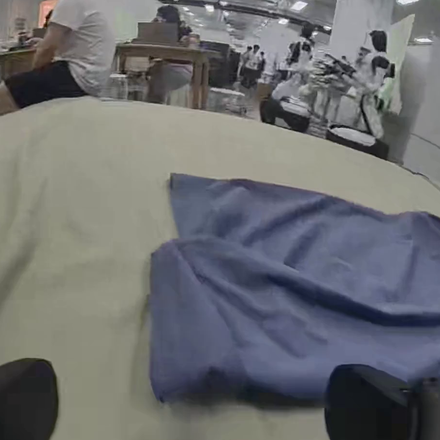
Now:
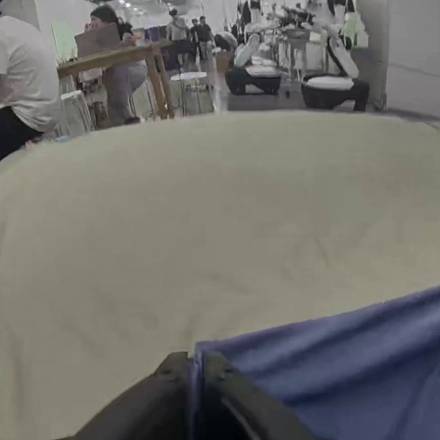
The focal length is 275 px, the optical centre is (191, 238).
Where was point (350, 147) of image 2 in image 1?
[349, 167]
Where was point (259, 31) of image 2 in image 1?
[303, 73]
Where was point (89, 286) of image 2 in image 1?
[117, 176]
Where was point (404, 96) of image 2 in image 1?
[419, 165]
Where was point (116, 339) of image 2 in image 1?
[131, 204]
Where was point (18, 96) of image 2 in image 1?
[77, 54]
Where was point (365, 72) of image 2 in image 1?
[389, 135]
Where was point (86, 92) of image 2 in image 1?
[129, 80]
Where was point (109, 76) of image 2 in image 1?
[156, 68]
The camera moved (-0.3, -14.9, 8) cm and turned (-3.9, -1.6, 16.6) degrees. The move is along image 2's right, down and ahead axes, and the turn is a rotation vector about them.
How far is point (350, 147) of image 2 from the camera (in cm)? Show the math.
Same point in image 1: (349, 167)
Lens distortion: too large to triangulate
Estimated depth ≈ 56.8 cm
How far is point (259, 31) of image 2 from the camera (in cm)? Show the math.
Same point in image 1: (303, 73)
Lens distortion: too large to triangulate
Estimated depth ≈ 264.9 cm
